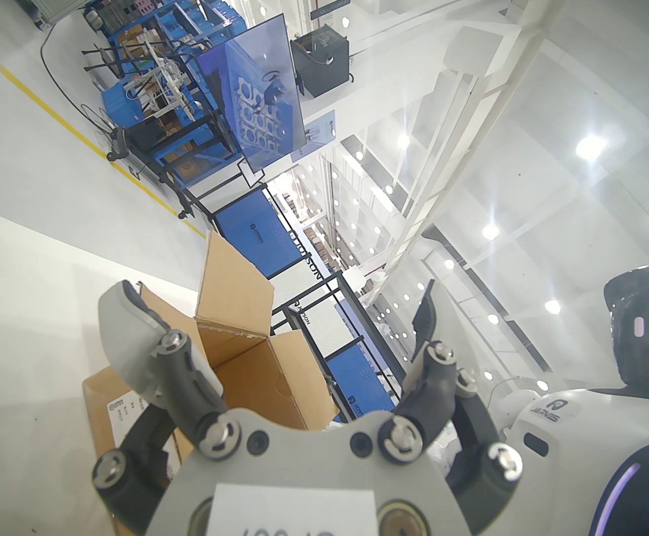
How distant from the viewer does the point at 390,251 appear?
21.746 feet

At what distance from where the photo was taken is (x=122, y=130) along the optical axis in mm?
2085

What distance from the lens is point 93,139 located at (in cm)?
182.2

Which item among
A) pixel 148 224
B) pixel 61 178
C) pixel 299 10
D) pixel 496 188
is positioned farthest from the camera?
pixel 496 188

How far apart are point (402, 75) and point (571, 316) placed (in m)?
4.991

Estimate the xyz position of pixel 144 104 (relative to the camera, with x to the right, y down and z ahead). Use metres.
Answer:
(-1.769, -1.794, 2.457)

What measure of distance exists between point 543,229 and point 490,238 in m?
0.996

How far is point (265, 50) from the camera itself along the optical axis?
2.057 metres

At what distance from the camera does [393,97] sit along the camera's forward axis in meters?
3.751

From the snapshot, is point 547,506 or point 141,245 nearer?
point 547,506

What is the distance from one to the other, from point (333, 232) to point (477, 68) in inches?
167.96

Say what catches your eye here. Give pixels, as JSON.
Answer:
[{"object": "box", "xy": [263, 365]}]

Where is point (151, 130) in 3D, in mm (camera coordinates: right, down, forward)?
(-1538, -1379, 2263)

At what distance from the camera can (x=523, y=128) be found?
3.610 m

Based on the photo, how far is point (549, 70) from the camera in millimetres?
3211

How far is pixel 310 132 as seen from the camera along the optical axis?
11.315ft

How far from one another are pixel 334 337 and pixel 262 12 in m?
5.156
